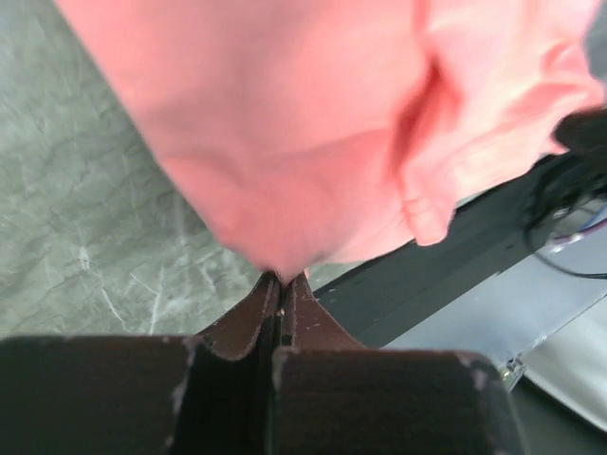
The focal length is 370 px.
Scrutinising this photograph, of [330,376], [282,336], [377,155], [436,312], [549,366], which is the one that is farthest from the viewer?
[549,366]

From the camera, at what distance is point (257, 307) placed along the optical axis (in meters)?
0.099

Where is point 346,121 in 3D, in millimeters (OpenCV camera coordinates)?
(18, -44, 152)

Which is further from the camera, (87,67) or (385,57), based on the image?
(385,57)

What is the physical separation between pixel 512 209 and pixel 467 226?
0.162 feet

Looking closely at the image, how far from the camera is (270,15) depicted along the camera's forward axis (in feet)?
0.367

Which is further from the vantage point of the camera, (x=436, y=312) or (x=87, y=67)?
(x=436, y=312)

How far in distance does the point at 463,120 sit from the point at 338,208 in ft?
0.227

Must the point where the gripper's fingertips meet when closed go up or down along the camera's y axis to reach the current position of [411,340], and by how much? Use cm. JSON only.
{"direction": "down", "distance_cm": 8.6}

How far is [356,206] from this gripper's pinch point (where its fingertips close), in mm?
49

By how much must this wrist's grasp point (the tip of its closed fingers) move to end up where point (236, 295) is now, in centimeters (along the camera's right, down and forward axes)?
(-2.8, 1.7, 4.5)

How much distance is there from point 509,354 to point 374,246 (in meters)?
0.566

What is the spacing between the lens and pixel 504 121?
18.6 cm

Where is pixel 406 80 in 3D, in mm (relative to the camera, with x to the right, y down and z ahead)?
(43, -61, 151)

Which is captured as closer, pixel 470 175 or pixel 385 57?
pixel 385 57

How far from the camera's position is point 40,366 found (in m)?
0.032

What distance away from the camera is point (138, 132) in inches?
4.77

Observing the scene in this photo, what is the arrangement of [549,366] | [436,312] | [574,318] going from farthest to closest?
[549,366] → [574,318] → [436,312]

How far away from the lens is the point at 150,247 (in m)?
0.151

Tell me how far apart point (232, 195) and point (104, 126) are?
0.050 meters

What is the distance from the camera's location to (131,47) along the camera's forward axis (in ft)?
0.337

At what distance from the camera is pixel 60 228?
128 mm

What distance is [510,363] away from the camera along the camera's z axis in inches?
26.05

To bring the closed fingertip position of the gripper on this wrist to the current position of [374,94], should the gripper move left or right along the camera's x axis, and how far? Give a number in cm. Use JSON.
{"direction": "right", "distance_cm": 3.5}

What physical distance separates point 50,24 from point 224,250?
10.3cm

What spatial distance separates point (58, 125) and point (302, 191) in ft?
0.292

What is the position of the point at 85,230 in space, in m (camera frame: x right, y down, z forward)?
(-0.078, 0.000, 0.133)
